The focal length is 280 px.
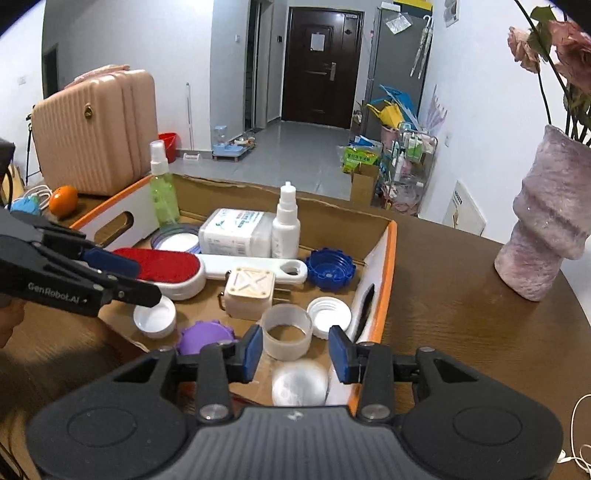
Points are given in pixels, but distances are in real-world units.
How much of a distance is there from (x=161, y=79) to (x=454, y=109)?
106.14 inches

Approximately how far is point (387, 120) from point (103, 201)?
2300 millimetres

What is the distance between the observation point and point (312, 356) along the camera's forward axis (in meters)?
0.231

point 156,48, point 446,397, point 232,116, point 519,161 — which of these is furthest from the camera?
point 232,116

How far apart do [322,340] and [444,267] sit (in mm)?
219

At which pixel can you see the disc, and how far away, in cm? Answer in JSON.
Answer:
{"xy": [299, 386], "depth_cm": 19.6}

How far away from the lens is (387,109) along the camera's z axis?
6.661 feet

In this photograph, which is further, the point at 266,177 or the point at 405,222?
the point at 266,177

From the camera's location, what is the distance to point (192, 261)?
26.8 cm

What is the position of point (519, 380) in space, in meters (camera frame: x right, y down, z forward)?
(0.244, 0.126, 0.206)

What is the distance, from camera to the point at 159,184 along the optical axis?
30.0 centimetres

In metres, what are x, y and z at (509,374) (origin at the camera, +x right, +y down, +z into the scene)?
(0.231, 0.119, 0.213)

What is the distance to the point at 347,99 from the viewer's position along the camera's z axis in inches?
149.68

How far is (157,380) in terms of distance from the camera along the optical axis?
0.232 ft

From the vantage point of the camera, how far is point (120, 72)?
1.041 ft

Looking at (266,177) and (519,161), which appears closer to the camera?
(519,161)

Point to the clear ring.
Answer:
(286, 336)

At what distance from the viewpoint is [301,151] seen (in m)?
2.991

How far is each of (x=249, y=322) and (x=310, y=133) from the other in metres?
4.007
